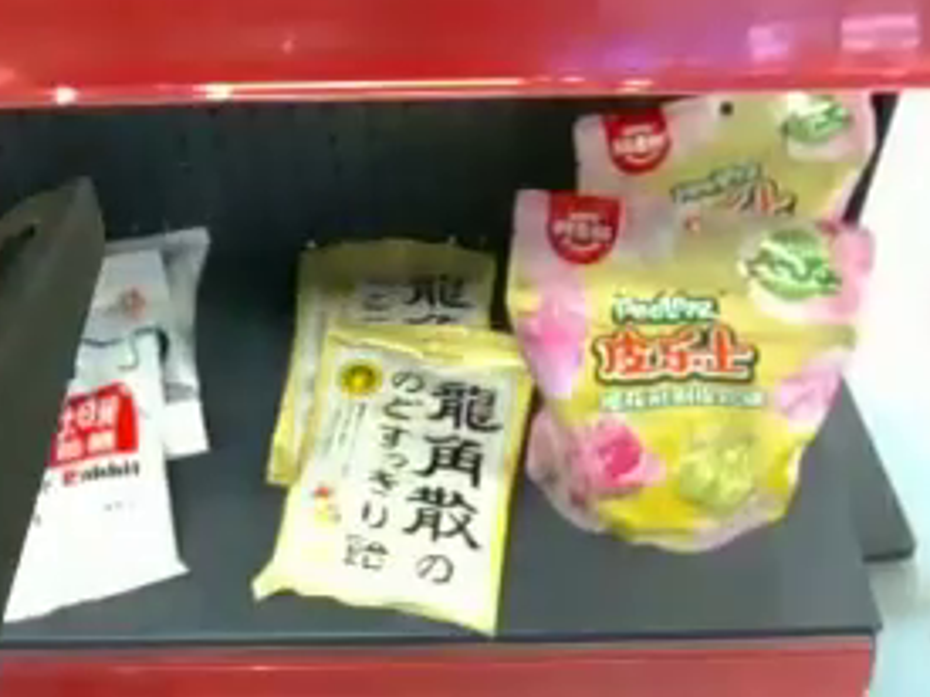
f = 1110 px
[request] Suppose the planner mirrors the frame horizontally. Which side, right or left, holds the pink-and-green pouch?
[reply] left
[request] To get the pink-and-green pouch sliding away from the yellow packet located at column 414, row 448, which side of it do I hit, right or left, camera view?
[reply] left
[request] If someone viewed this photo upside down, would the yellow packet located at column 414, row 448 look higher than the pink-and-green pouch to them?
[reply] yes
